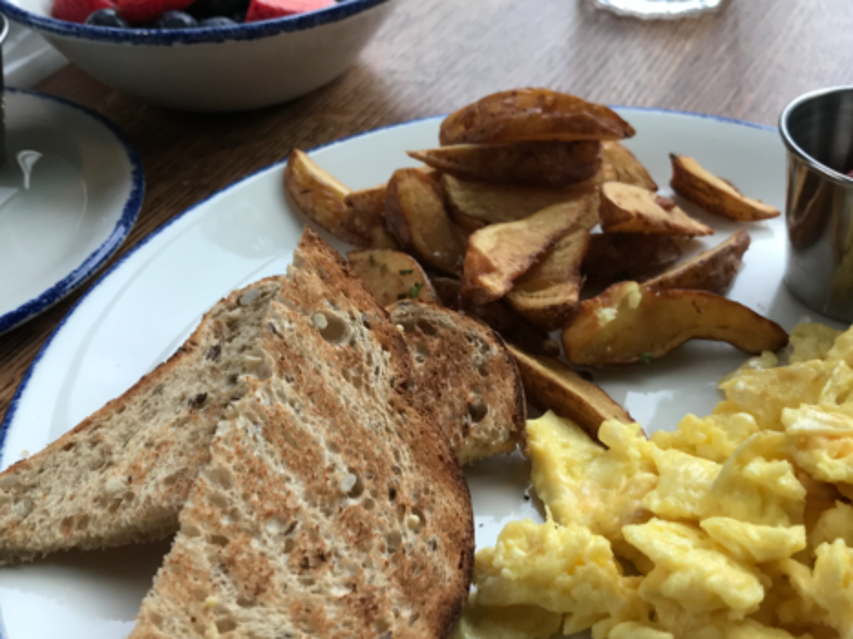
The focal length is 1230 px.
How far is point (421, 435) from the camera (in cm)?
29.3
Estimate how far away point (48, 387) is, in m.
0.31
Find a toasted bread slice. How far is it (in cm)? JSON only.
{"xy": [296, 544], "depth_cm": 26.8}
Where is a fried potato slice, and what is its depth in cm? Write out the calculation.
Position in the image: (662, 325)
Opposite edges: (565, 329), (775, 322)
Apparent size = √((775 - 565)² + (329 - 322)²) = 210 px
True size ≈ 5.5 cm
Depth = focal length × true size / apparent size = 1230 × 5.5 / 210 = 32.2 cm
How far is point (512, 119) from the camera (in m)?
0.34
